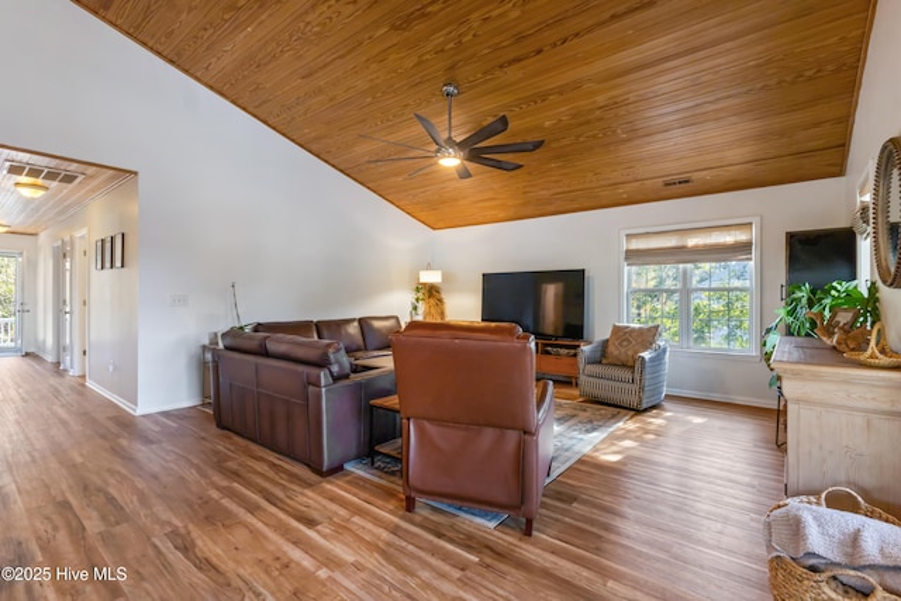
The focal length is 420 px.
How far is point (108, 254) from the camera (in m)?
4.973
